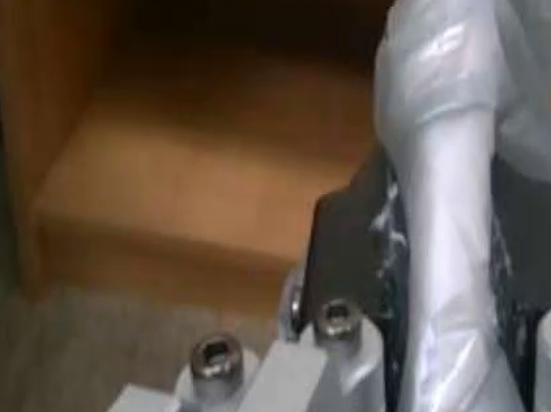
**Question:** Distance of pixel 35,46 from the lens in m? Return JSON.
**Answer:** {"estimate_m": 0.425}

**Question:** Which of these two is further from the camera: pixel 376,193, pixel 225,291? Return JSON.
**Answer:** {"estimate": "pixel 225,291"}

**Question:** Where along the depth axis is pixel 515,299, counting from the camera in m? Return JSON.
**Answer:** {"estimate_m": 0.099}

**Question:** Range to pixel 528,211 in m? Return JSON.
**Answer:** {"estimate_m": 0.114}

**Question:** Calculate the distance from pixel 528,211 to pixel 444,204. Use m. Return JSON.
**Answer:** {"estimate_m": 0.016}

